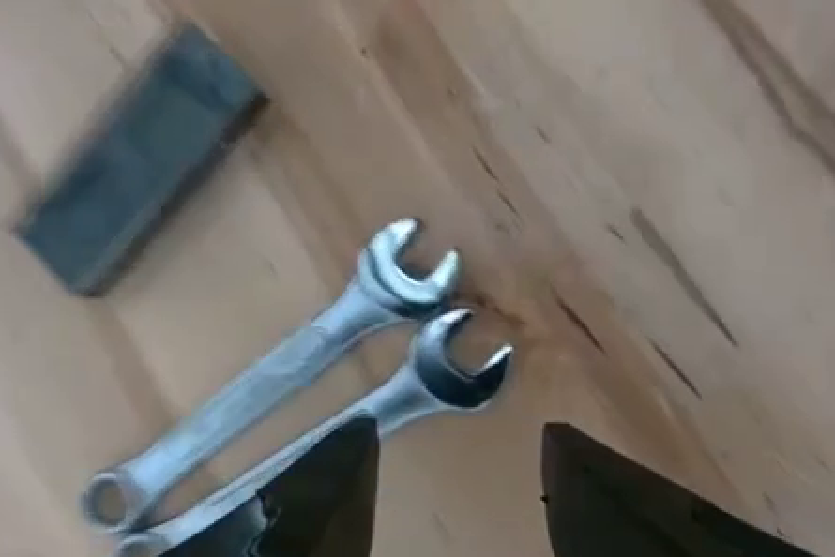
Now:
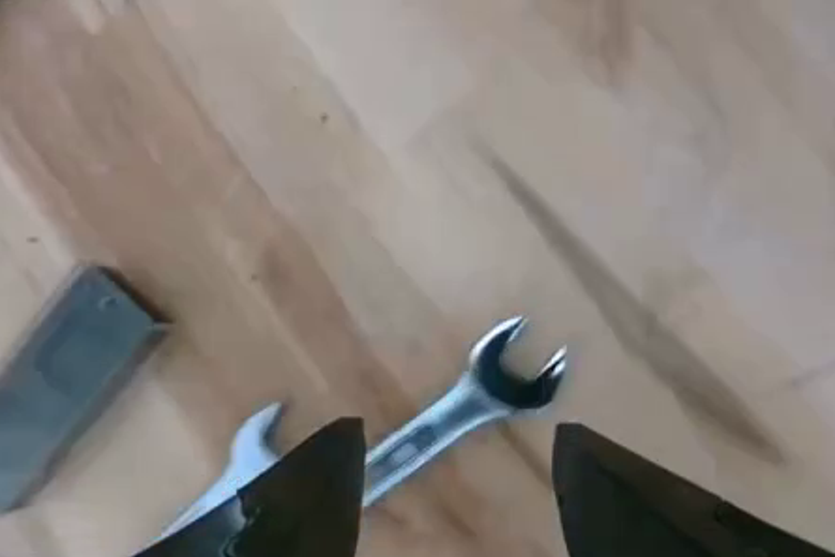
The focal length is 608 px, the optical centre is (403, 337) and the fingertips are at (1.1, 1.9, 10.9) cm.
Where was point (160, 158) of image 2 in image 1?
out of view
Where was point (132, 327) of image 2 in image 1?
[223, 102]
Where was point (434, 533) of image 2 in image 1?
[551, 334]
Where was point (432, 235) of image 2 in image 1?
[570, 3]
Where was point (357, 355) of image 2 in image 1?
[479, 139]
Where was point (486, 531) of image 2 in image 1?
[610, 334]
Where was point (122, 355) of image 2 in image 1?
[213, 135]
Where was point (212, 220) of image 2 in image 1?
out of view
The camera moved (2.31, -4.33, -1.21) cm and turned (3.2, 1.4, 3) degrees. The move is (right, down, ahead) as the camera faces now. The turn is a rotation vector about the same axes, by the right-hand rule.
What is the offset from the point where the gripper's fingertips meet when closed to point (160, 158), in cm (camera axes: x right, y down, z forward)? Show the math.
Match in image 1: out of view, so can't triangulate
Depth by eye ≈ 16.1 cm
Right of the camera = (x - centre x) * depth / focal length = (160 - 403) * 16.1 / 608 = -6.4 cm
Down from the camera = (y - centre y) * depth / focal length = (158 - 337) * 16.1 / 608 = -4.7 cm
From the fingertips = (right, down, depth) - fingertips = (-6.4, -4.7, 16.1) - (1.1, 1.9, 10.9) = (-7.5, -6.6, 5.2) cm
Between the fingers? no
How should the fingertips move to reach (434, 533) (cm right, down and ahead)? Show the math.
Match in image 1: (551, 334)
Lens distortion: small
Corrected for the turn = (551, 334) rotated by (-3.2, -1.4, -3) degrees = (536, 361)
Disparity in y = 361 - 533 = -172 px
Pixels from centre = 361 - 337 = 24 px
Depth = (focal length * move down - pixels from centre * move ahead) / disparity = (608 * (-4.33) - 24 * (-1.21)) / (-172) = (-2632.64 - (-29.04)) / (-172) = -2603.6 / (-172) = 15.1 cm
Right of the camera = (x - centre x) * depth / focal length = (434 - 403) * 15.1 / 608 = 0.8 cm
Down from the camera = (y - centre y) * depth / focal length = (533 - 337) * 15.1 / 608 = 4.9 cm
From the fingertips = (right, down, depth) - fingertips = (0.8, 4.9, 15.1) - (1.1, 1.9, 10.9) = (-0.3, 3.0, 4.2) cm
Between the fingers? no
